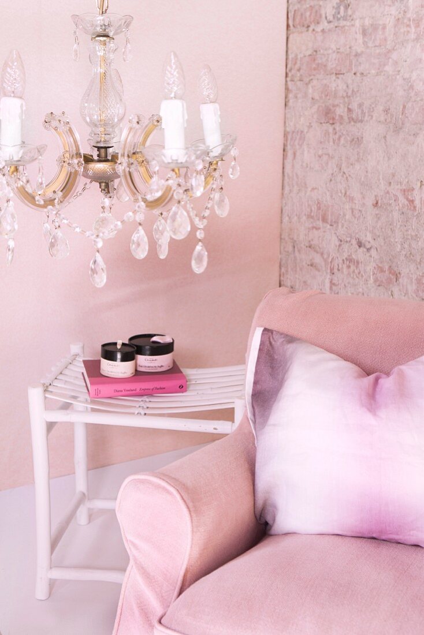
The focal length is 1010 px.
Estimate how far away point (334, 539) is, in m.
1.726
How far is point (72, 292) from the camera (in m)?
2.582
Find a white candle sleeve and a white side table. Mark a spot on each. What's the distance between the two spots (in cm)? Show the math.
White candle sleeve: at (174, 126), depth ≈ 155.4 cm
White side table: at (110, 414), depth ≈ 207.3 cm
Difference in the image plane ≈ 51.8 cm
Depth difference = 207.3 - 155.4 = 51.9 cm
Straight-line distance = sqrt(difference in the image plane^2 + depth difference^2) = sqrt(51.8^2 + 51.9^2) = 73.3 cm
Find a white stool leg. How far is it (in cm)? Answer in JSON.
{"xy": [41, 490], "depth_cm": 212.8}
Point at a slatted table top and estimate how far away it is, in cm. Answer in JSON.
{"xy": [190, 400], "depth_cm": 212.6}
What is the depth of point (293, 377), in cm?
183.6
